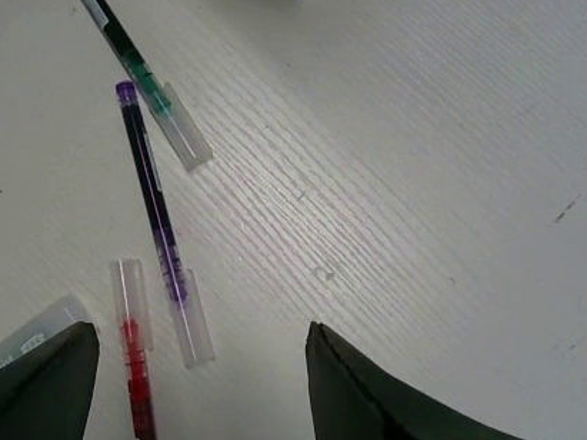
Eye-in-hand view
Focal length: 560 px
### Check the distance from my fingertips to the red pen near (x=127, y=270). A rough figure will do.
That's about 5in.

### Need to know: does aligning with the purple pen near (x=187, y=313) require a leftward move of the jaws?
yep

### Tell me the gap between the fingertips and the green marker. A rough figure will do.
The green marker is 6in away.

